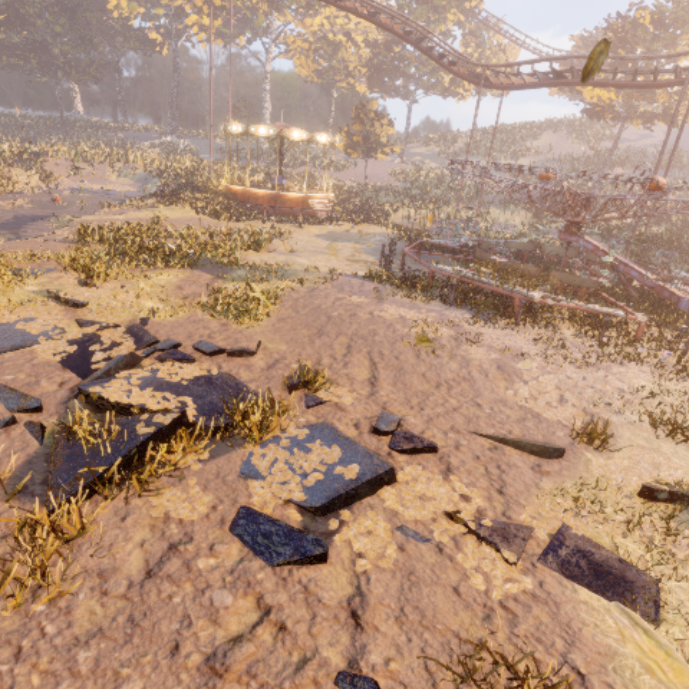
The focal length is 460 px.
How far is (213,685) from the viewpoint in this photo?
365cm

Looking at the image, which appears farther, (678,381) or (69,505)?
(678,381)

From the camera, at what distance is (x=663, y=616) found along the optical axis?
15.6 feet

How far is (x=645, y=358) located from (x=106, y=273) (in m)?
13.9

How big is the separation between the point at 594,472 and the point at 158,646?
6.22 metres

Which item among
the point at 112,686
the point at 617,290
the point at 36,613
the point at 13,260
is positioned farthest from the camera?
the point at 617,290

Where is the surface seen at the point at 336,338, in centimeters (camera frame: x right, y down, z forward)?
(-19, -15, 1084)

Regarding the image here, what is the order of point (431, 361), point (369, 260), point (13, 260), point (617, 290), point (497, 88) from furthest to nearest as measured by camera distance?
point (497, 88), point (369, 260), point (617, 290), point (13, 260), point (431, 361)

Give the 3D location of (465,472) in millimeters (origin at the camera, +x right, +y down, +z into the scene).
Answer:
(1748, 1855, 6645)

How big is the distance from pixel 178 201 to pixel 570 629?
2804 cm

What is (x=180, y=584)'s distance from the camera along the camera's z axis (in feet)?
14.6

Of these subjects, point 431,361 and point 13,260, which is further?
point 13,260

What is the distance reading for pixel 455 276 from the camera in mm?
14373

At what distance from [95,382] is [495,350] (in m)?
8.05

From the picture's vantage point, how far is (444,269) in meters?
14.8

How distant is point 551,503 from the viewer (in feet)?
19.5

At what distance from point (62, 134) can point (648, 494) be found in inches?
3068

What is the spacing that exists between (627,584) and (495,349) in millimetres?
6060

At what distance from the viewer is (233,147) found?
6779 centimetres

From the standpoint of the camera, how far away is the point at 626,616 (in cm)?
171

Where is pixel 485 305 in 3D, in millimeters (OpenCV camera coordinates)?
(4095, -1145, 13390)

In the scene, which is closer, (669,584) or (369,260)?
(669,584)

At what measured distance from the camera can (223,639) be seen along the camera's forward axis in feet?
13.1
